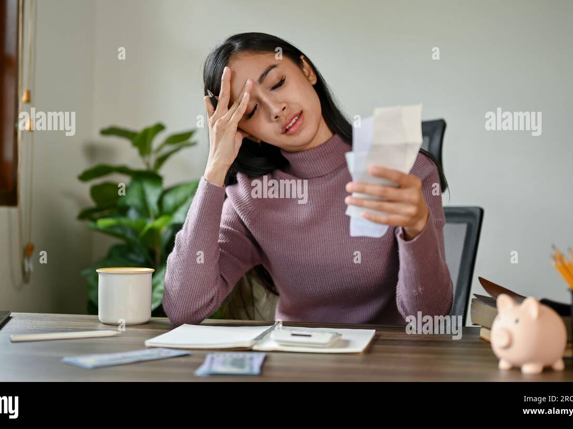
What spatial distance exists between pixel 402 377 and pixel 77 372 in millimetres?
396

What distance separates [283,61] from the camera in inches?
52.9

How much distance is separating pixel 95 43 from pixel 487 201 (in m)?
2.12

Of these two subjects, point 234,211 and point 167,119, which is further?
point 167,119

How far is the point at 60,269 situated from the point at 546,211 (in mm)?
2248

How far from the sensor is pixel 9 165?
2.35 m

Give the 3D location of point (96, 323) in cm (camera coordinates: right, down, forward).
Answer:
(-36, 21, 113)

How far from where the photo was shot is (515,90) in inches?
107

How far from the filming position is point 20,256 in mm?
2442

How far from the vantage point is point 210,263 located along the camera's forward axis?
4.07 ft

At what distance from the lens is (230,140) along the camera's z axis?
1.29m

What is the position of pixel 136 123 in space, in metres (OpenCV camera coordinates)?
(-0.78, -0.47, 3.06)

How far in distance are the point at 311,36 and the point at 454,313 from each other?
1.86 meters

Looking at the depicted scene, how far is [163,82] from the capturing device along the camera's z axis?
3.05 m

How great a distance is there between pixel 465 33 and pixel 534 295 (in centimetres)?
125

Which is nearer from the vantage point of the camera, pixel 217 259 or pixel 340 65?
pixel 217 259

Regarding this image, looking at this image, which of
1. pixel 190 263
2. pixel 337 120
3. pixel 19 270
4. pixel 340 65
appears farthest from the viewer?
pixel 340 65

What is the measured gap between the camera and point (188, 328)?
41.9 inches

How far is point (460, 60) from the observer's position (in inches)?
109

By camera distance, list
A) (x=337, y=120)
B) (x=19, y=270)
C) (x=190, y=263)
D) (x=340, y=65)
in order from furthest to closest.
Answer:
(x=340, y=65) → (x=19, y=270) → (x=337, y=120) → (x=190, y=263)

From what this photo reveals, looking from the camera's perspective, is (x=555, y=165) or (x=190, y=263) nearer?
(x=190, y=263)

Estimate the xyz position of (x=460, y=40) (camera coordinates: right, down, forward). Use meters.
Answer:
(0.81, -0.81, 2.77)

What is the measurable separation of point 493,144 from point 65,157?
200 centimetres
